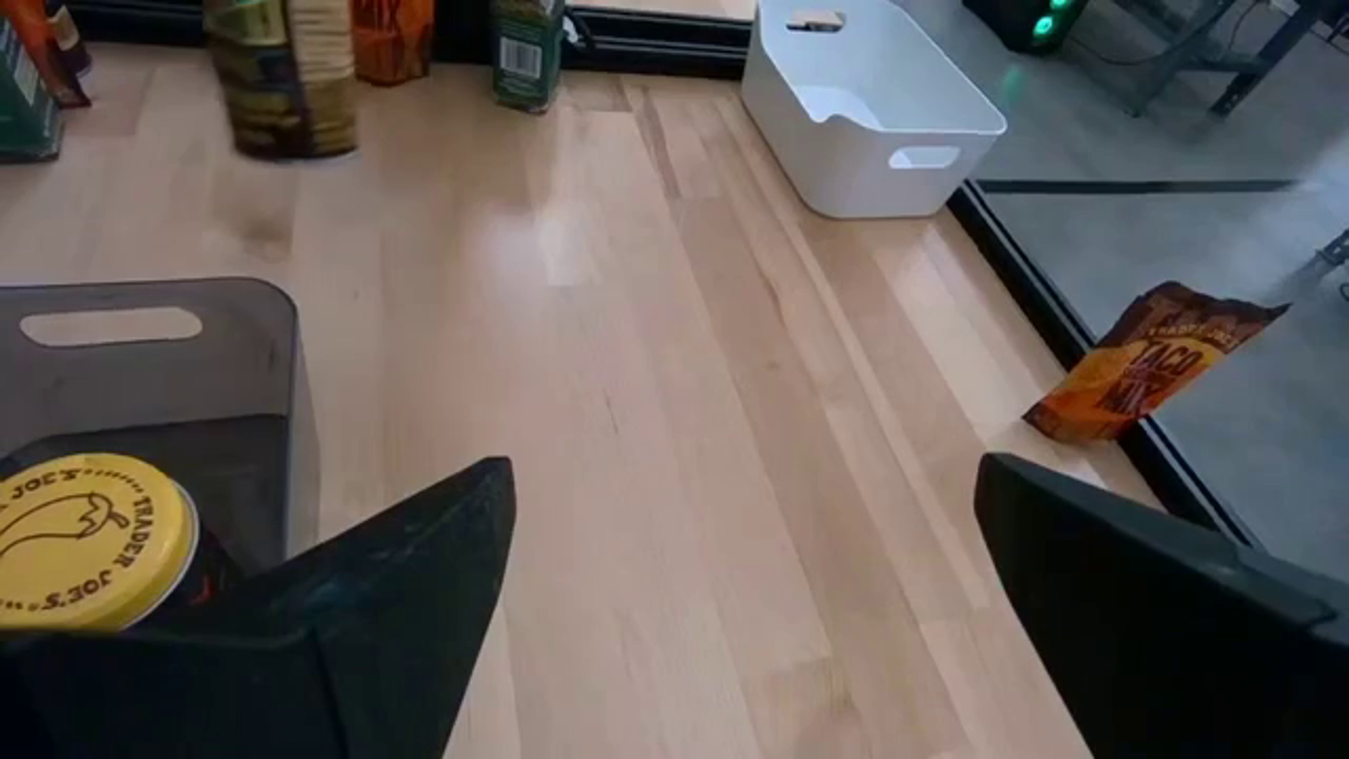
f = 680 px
Which object, the taco seasoning packet at (x=1177, y=329) or the yellow lid, has more distance to the camera? Answer: taco seasoning packet
Can you measure the taco seasoning packet at (x=1177, y=329) to the yellow lid at (x=95, y=513) in centimetres? Number only. Answer: 44.9
Quick question, how long is the taco seasoning packet at (x=1177, y=329) in centimetres? Number only. Answer: 11.6
